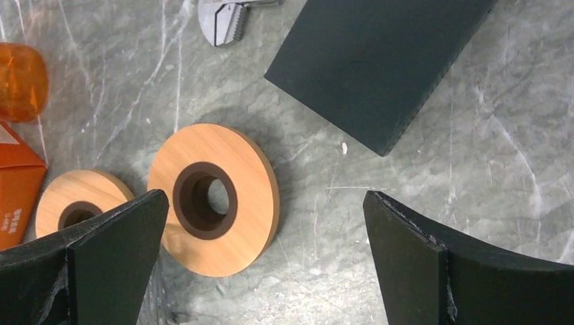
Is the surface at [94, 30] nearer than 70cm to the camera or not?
yes
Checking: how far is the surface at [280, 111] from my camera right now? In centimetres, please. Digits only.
26.8
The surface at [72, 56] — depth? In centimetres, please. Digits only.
35.8
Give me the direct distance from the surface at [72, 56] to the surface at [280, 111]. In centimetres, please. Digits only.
25.3
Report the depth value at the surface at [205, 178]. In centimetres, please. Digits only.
28.6
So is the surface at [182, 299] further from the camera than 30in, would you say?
no
